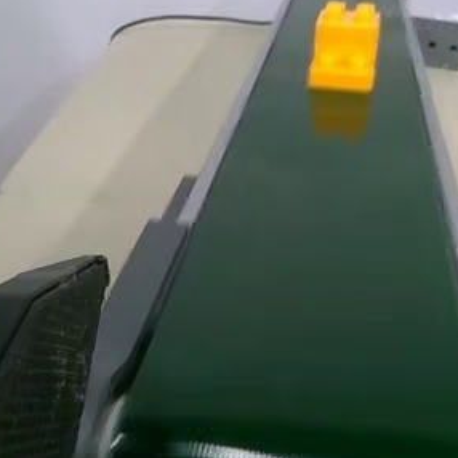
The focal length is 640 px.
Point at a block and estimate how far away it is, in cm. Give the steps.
Position in the image: (343, 47)
Endpoints: (314, 43), (376, 50)
Size in the image = √((376 − 314)² + (50 − 43)²) = 62 px
Actual size ≈ 2.9 cm
Depth = focal length × actual size ÷ size in the image = 640 × 2.9 ÷ 62 = 29.9 cm
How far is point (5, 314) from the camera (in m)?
0.074
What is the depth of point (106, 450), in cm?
12.6
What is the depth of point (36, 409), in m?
0.074
